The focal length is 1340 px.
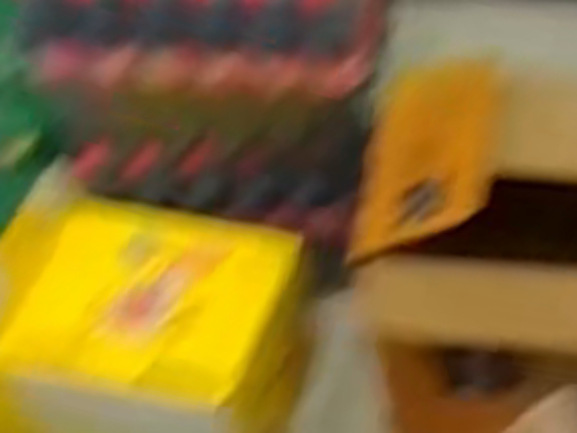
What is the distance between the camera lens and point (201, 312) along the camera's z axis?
159.0 centimetres

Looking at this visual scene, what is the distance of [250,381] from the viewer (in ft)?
5.042

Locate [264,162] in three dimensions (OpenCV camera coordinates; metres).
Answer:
(-0.028, -0.065, 1.671)

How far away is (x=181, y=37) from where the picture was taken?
5.128ft

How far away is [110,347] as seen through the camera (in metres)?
1.578

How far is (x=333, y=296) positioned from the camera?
171.9 centimetres

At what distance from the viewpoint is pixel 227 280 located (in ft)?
5.297

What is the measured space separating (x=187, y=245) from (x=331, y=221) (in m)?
0.183

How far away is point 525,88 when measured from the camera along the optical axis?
1.414 meters

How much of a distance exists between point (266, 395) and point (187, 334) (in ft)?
0.372

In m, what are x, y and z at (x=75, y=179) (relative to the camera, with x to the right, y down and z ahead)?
(-0.250, -0.045, 1.688)

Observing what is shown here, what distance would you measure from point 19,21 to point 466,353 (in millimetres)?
631

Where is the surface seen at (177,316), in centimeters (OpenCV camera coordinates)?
(-12.5, 11.5, 159.1)

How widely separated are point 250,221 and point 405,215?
0.397 metres

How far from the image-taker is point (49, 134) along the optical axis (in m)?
1.671

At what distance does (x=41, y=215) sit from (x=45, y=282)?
0.085 metres

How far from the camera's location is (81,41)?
5.218 feet
